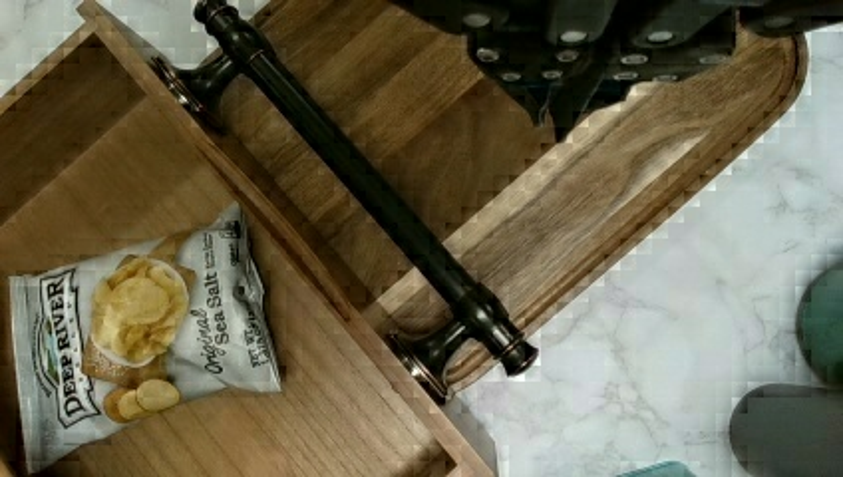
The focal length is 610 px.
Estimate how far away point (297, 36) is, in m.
0.47
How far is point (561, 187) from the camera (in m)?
0.45
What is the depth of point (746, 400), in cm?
42.8
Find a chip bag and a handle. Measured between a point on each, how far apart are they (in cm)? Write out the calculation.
Chip bag: at (140, 332), depth: about 38.8 cm
Handle: at (362, 195), depth: about 38.4 cm
Gap across the image: about 16.5 cm
Depth gap = 38.8 - 38.4 = 0.4 cm
Straight-line distance = sqrt(gap across the image^2 + depth gap^2) = sqrt(16.5^2 + 0.4^2) = 16.5 cm
